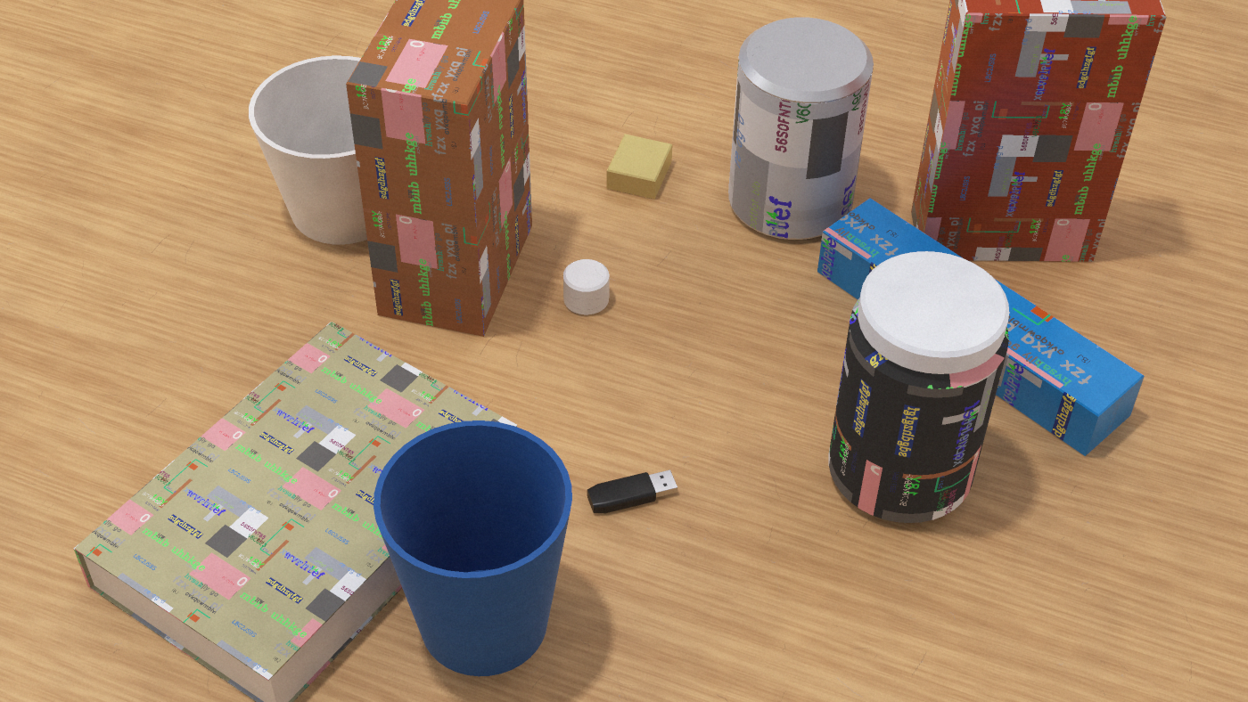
**Question:** The book at x=275, y=518: less than 60cm from camera?
**Answer:** No

**Question:** Check: the surface at x=242, y=493 nearer than 40cm to camera?
**Answer:** No

**Question:** I want to know how far the cup at x=312, y=126 is from the camera. Report lengths in cm.
**Answer:** 100.3cm

